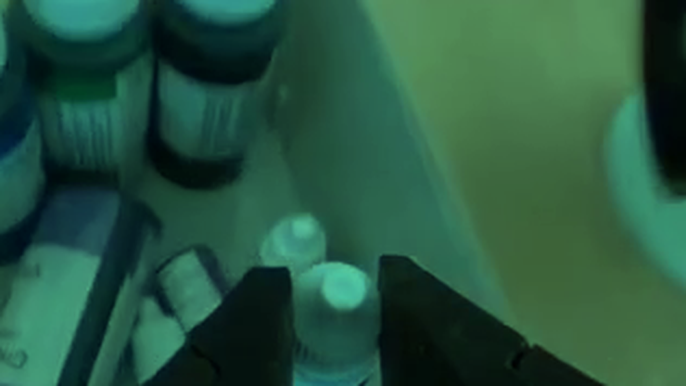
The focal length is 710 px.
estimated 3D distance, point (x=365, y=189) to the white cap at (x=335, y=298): 9.7 centimetres
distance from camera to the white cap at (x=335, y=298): 9.9 centimetres
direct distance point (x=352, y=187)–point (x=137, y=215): 6.1 centimetres
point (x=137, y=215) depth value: 19.2 centimetres
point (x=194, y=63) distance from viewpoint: 17.3 centimetres
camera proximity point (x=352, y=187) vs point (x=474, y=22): Point (x=352, y=187)
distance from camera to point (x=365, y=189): 19.4 centimetres
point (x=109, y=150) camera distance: 18.6 centimetres
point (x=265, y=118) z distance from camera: 25.2 centimetres
